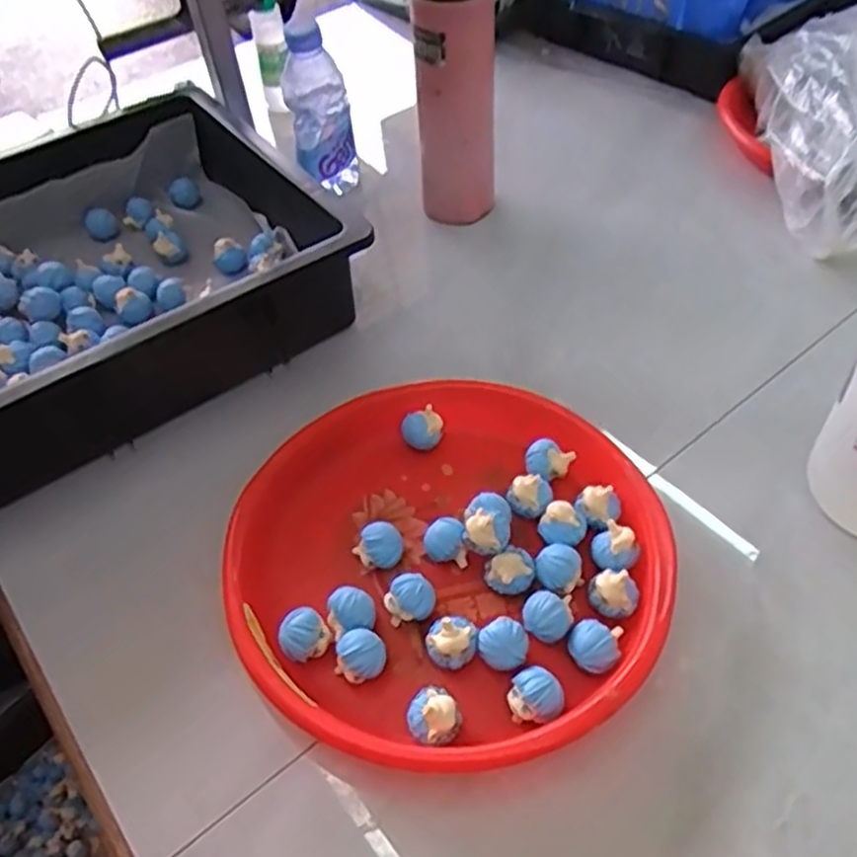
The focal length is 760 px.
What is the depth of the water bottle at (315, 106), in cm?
69.4
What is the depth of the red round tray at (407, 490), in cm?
46.0
